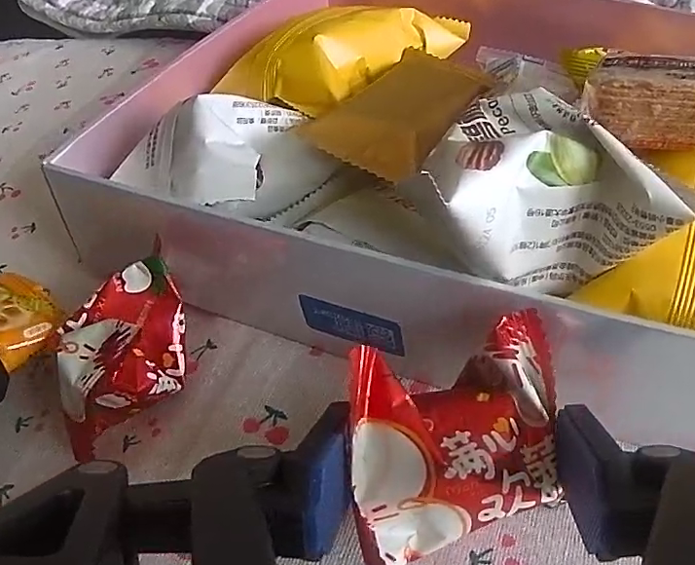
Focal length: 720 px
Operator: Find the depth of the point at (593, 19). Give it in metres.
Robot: 0.293 m.
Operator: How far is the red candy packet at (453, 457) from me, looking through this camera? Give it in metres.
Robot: 0.128 m.
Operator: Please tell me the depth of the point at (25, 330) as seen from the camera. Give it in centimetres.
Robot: 21.0 cm.
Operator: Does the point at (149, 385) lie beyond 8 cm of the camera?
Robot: Yes.
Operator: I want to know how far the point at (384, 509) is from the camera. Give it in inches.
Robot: 4.9 in.
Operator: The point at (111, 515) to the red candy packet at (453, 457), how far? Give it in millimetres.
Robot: 66 mm.
